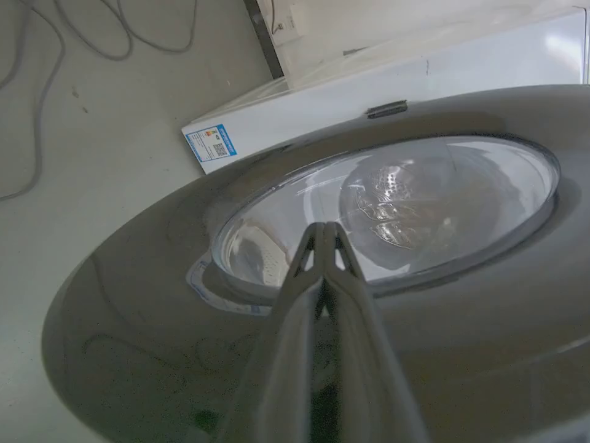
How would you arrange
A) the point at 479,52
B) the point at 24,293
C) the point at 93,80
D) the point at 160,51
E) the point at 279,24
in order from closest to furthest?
the point at 479,52 → the point at 24,293 → the point at 93,80 → the point at 160,51 → the point at 279,24

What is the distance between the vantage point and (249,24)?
0.929 metres

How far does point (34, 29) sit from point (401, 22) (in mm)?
863

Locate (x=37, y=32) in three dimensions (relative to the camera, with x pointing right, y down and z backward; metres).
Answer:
(-0.408, -0.300, -0.488)

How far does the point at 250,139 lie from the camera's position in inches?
24.74

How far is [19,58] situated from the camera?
1.540ft

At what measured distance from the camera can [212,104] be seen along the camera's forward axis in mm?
789

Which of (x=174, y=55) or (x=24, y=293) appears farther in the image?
(x=174, y=55)

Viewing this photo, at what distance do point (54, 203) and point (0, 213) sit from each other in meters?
0.068

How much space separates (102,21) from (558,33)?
74.9cm

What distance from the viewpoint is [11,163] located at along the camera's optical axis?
45.9 centimetres

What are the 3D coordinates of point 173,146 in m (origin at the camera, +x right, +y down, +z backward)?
(-0.266, -0.165, -0.686)

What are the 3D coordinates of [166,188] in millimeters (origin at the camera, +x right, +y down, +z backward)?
(-271, -70, -670)

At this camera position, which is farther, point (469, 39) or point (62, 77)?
point (62, 77)

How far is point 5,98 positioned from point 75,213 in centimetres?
19.1

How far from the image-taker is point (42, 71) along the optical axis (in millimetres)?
495

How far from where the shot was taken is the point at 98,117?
1.842 feet

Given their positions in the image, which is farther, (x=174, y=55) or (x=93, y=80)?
(x=174, y=55)

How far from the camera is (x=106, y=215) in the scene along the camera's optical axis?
0.564 meters

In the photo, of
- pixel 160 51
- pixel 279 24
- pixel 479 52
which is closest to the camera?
pixel 479 52

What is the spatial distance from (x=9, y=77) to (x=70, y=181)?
6.65 inches

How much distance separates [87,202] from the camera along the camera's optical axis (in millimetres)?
542

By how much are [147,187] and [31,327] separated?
290mm
